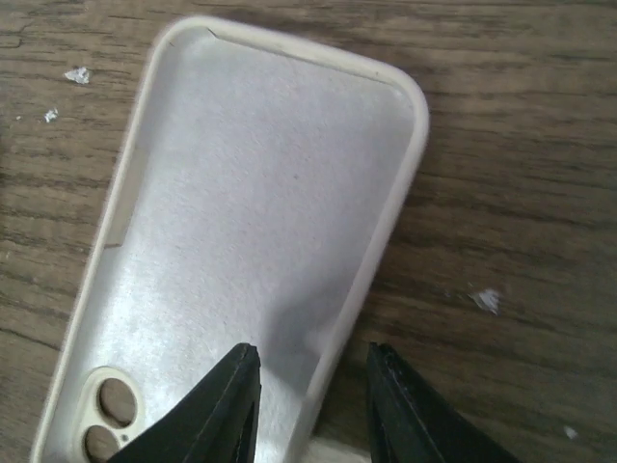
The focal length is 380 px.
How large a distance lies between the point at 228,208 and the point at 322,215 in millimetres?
28

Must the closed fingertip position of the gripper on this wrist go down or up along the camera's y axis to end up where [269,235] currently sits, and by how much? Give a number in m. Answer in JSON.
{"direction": "up", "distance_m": 0.033}

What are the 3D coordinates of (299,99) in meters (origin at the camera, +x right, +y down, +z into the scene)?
(-0.002, -0.036, 0.102)

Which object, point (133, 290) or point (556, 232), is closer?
point (556, 232)

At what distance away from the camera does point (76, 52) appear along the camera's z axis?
4.84 inches

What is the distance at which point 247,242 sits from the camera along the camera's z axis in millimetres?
107

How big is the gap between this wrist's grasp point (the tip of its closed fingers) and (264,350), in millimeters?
18

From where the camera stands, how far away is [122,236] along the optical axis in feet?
0.38

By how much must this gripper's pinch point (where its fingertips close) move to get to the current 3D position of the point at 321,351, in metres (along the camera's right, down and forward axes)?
(0.002, -0.002, 0.007)

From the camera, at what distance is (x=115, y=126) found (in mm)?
119

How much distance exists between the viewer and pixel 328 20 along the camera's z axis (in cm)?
10.0

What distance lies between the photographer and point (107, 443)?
0.404ft

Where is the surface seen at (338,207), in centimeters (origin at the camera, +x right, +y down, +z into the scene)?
(0.9, -0.6, 10.0)

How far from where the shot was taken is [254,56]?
10.5cm

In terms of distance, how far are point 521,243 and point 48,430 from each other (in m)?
0.16

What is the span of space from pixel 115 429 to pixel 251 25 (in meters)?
0.13

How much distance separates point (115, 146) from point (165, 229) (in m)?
0.03

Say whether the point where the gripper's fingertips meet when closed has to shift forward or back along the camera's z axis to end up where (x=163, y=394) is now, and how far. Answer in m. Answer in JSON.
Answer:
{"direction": "forward", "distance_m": 0.020}

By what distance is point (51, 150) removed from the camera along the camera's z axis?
0.416 ft

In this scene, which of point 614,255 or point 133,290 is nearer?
point 614,255

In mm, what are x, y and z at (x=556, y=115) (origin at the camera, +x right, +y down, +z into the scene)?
(58, -27, 86)

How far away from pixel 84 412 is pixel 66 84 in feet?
0.36

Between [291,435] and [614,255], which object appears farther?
[291,435]

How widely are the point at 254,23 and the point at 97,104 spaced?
0.190 feet

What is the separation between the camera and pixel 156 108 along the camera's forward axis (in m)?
0.11
